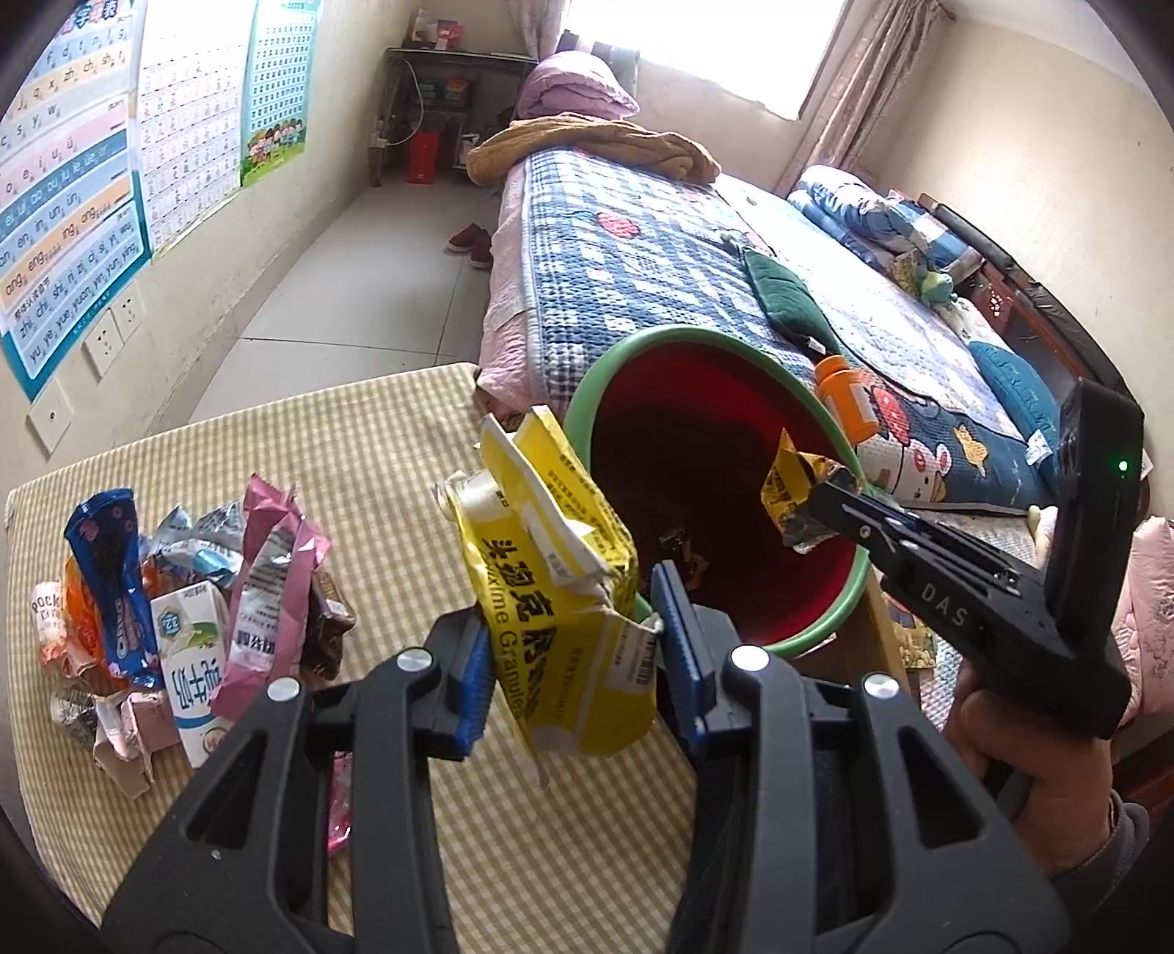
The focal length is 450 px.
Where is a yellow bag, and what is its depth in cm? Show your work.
Position in the image: (548, 551)
Opposite edges: (481, 606), (635, 558)
Size in pixels = √((635 − 481)² + (606 − 558)²) = 161 px
True size ≈ 3.7 cm
Distance from the camera = focal length × true size ÷ size in pixels = 450 × 3.7 ÷ 161 = 10.3 cm
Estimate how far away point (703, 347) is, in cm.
33.2
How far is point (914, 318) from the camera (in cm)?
115.1
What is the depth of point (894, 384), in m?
0.681
